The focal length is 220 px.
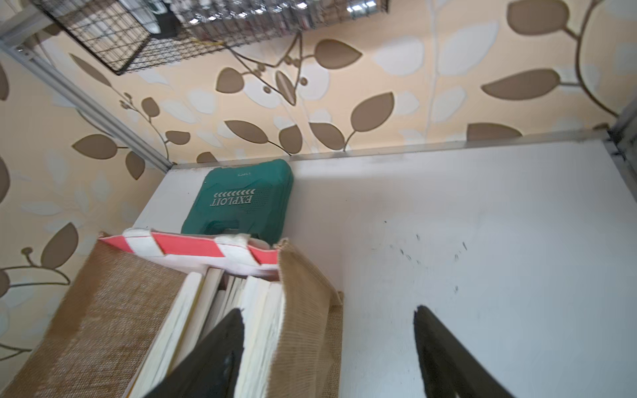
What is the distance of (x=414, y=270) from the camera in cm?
36.8

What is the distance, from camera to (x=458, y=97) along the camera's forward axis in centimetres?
40.4

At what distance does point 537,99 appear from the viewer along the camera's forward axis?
0.376 metres

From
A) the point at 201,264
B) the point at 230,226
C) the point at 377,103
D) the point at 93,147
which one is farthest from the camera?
the point at 93,147

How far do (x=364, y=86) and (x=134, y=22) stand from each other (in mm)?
371

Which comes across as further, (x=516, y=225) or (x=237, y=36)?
(x=516, y=225)

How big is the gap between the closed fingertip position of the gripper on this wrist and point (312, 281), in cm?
16.0

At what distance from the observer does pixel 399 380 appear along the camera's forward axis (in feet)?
0.996

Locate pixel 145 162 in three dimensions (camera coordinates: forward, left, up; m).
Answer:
(0.773, 0.621, 0.106)

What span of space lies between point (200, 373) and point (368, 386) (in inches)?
13.15

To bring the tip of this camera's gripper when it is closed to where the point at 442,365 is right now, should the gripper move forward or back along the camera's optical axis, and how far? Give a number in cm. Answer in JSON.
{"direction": "back", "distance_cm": 2.3}

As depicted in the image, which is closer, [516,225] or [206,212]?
[516,225]

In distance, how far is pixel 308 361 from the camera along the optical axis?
0.208 meters

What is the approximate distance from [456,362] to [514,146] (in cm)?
49.8

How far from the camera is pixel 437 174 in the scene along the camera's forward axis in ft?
1.460

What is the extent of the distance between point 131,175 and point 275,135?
1.772 feet

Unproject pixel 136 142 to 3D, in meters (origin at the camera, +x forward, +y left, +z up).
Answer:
(0.724, 0.611, 0.160)

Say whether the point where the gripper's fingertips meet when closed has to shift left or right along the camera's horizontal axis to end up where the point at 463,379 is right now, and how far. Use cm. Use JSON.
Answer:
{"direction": "right", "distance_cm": 3.8}

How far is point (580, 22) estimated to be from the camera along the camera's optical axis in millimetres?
291

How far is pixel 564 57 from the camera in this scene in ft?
1.060

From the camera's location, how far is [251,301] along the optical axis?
0.229 meters

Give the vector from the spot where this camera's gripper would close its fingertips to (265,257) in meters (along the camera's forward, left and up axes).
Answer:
(0.132, 0.060, -0.009)

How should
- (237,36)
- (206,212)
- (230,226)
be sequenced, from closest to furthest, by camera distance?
(237,36)
(230,226)
(206,212)

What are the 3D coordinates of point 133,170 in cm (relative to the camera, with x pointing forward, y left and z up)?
(74.0, 63.3, 7.7)

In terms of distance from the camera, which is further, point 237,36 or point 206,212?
point 206,212

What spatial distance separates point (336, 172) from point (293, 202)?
123 mm

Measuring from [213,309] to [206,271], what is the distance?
0.141 feet
